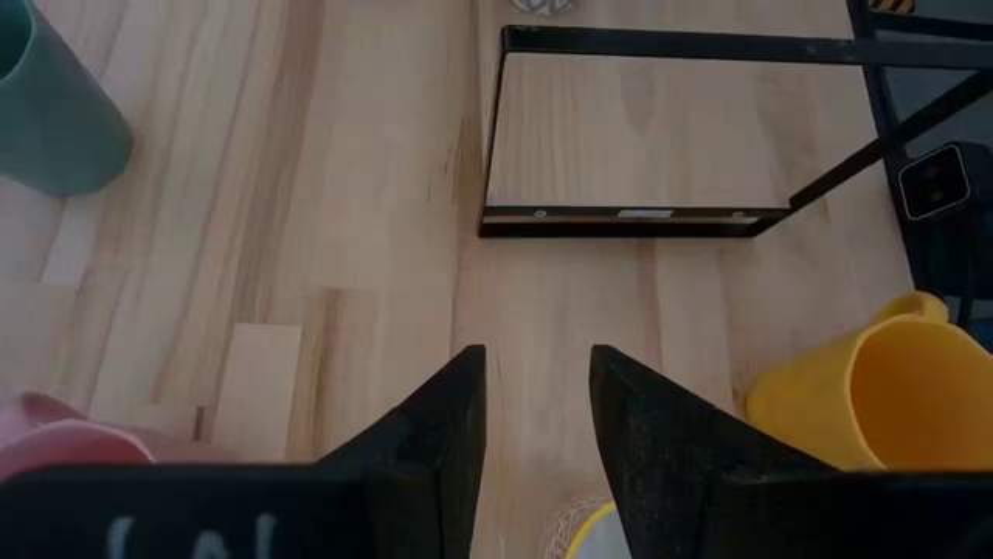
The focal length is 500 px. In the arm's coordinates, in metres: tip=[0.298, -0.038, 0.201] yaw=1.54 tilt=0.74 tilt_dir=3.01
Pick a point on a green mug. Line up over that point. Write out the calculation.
Green mug: at (67, 138)
Going straight down, the gripper lands at: (488, 447)
Error right in the image ≈ -0.248 m
Error up in the image ≈ 0.162 m
Image right, in the arm's axes = (cos(yaw), sin(yaw)) = (cos(1.54), sin(1.54)) = (0.031, 1.000)
Image up, in the arm's axes = (-sin(yaw), cos(yaw)) = (-1.000, 0.031)
Move = error right × image right + error up × image up = -0.248 × (0.031, 1.000) + 0.162 × (-1.000, 0.031) = (-0.170, -0.243) m
Target = tip + move = (0.298, -0.038) + (-0.170, -0.243) = (0.128, -0.281) m
Distance to move = √((-0.170)² + (-0.243)²) = 0.297 m
Lined up before moving (within 0.02 m)? 0.297 ≥ 0.02, so no
